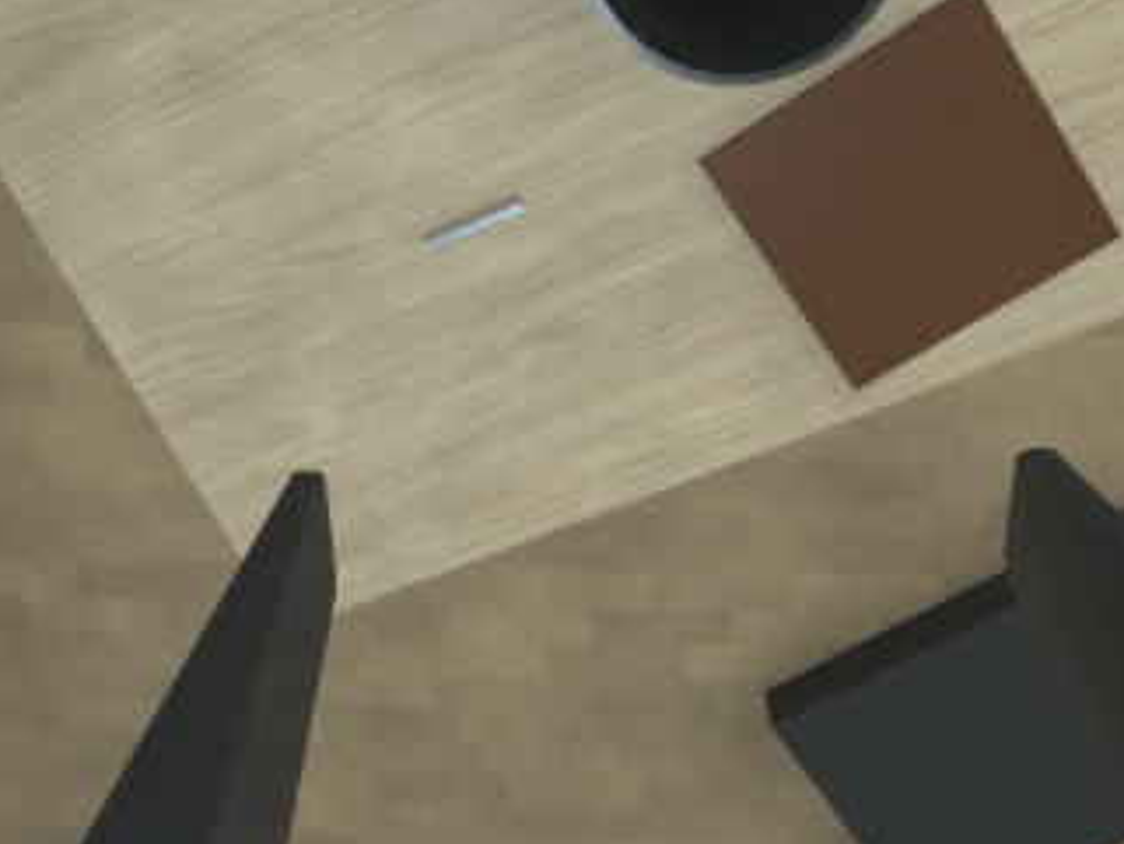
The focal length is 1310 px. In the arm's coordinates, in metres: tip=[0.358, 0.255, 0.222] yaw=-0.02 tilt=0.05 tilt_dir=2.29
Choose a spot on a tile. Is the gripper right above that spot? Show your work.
Tile: at (912, 190)
Going straight down, the gripper lands at: (603, 2)
Offset right in the image ~ 0.103 m
Offset up in the image ~ -0.077 m
Image right, in the arm's axes = (cos(yaw), sin(yaw)) = (cos(-0.02), sin(-0.02)) = (1.000, -0.020)
Image up, in the arm's axes = (-sin(yaw), cos(yaw)) = (0.020, 1.000)
Move = offset right * image right + offset up * image up = 0.103 * (1.000, -0.020) + (-0.077) * (0.020, 1.000) = (0.101, -0.079) m
Goal = tip + move = (0.358, 0.255) + (0.101, -0.079) = (0.459, 0.176) m
Length of the move = sqrt(0.101**2 + (-0.079)**2) = 0.128 m
Lined up (within 0.02 m)? 0.128 >= 0.02, so no
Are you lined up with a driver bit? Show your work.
Driver bit: at (474, 225)
Going straight down, the gripper lands at: (603, 2)
Offset right in the image ~ -0.043 m
Offset up in the image ~ -0.086 m
Image right, in the arm's axes = (cos(yaw), sin(yaw)) = (cos(-0.02), sin(-0.02)) = (1.000, -0.020)
Image up, in the arm's axes = (-sin(yaw), cos(yaw)) = (0.020, 1.000)
Move = offset right * image right + offset up * image up = -0.043 * (1.000, -0.020) + (-0.086) * (0.020, 1.000) = (-0.045, -0.085) m
Goal = tip + move = (0.358, 0.255) + (-0.045, -0.085) = (0.313, 0.170) m
Length of the move = sqrt((-0.045)**2 + (-0.085)**2) = 0.096 m
Lined up (within 0.02 m)? 0.096 >= 0.02, so no
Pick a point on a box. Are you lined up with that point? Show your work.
Box: at (954, 754)
Going straight down, the gripper lands at: (603, 2)
Offset right in the image ~ 0.131 m
Offset up in the image ~ -0.296 m
Image right, in the arm's axes = (cos(yaw), sin(yaw)) = (cos(-0.02), sin(-0.02)) = (1.000, -0.020)
Image up, in the arm's axes = (-sin(yaw), cos(yaw)) = (0.020, 1.000)
Move = offset right * image right + offset up * image up = 0.131 * (1.000, -0.020) + (-0.296) * (0.020, 1.000) = (0.125, -0.299) m
Goal = tip + move = (0.358, 0.255) + (0.125, -0.299) = (0.483, -0.044) m
Length of the move = sqrt(0.125**2 + (-0.299)**2) = 0.324 m
Lined up (within 0.02 m)? 0.324 >= 0.02, so no
